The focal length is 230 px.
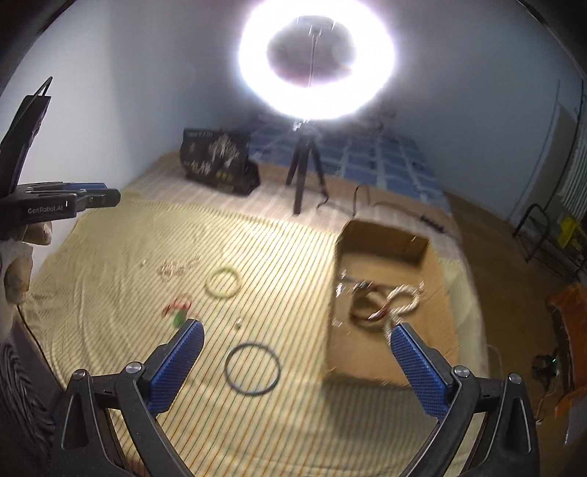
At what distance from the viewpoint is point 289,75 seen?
33.0 centimetres

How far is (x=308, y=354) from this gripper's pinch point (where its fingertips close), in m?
0.172

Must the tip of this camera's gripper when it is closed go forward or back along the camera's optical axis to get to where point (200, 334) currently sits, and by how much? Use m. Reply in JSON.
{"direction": "back", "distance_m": 0.026}

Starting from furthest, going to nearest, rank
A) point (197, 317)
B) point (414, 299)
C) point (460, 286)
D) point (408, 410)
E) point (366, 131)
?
1. point (366, 131)
2. point (460, 286)
3. point (414, 299)
4. point (197, 317)
5. point (408, 410)

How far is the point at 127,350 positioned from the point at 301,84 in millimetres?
535

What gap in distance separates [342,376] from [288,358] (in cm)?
8.5

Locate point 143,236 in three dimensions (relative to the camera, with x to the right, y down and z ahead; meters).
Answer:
(-0.315, -0.039, 0.394)

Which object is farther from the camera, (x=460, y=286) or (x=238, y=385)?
(x=460, y=286)

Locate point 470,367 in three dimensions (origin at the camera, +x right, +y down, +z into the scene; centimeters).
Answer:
(28.3, 18.1, 24.7)

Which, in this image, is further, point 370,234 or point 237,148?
point 237,148

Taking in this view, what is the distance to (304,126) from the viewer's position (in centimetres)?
41.1

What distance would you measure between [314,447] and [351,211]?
467 millimetres

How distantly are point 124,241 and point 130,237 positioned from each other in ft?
0.057

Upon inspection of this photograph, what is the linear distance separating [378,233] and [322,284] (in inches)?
5.46

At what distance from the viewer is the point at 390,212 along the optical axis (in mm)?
521

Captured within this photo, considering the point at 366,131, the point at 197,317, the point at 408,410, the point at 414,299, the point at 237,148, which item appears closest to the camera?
the point at 408,410

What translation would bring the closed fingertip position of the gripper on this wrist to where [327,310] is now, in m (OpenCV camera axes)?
(0.045, 0.044, 0.192)

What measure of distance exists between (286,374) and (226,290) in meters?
0.154

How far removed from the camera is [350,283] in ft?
1.151

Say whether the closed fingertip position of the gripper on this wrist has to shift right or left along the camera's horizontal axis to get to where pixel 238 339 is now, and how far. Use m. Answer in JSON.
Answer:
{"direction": "left", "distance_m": 0.077}

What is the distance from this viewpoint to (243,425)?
0.662 feet

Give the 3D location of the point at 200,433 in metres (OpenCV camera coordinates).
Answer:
(-0.111, 0.208, 0.186)

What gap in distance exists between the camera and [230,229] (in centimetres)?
42.6

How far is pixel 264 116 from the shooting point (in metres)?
1.080

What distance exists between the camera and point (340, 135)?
102.6 cm

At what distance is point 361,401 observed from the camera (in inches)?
9.04

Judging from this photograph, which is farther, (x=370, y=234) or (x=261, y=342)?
(x=370, y=234)
